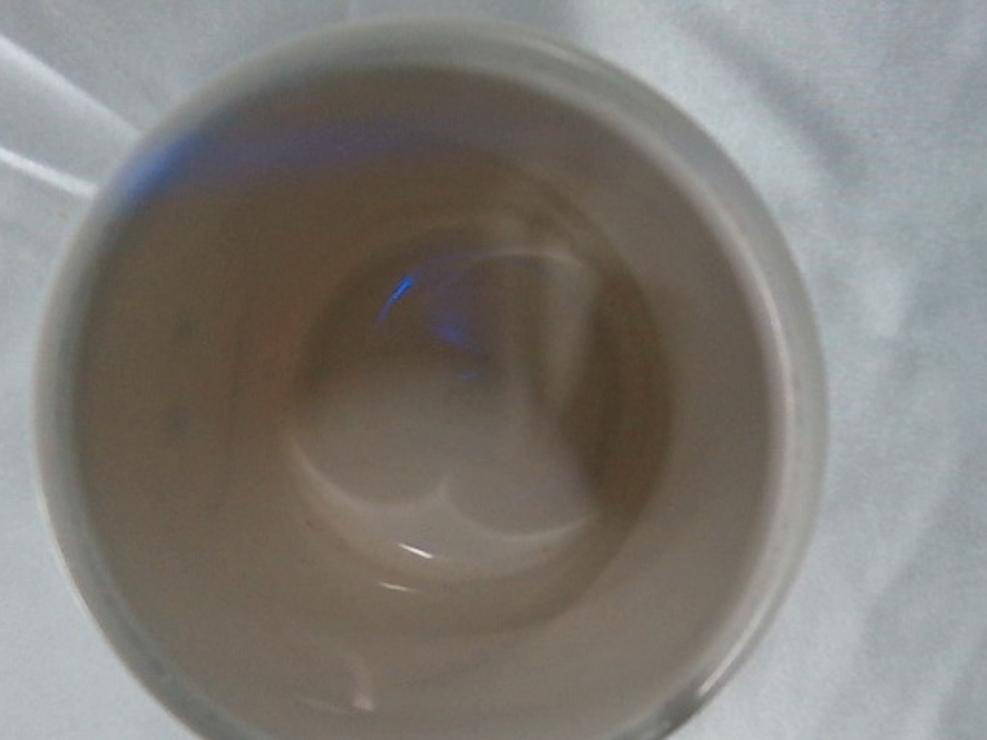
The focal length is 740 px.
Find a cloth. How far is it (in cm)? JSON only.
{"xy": [907, 737], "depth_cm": 22.3}
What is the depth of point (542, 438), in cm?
17.2
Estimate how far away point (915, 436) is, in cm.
20.9
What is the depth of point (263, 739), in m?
0.088
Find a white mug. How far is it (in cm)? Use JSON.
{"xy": [431, 406], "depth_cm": 16.9}
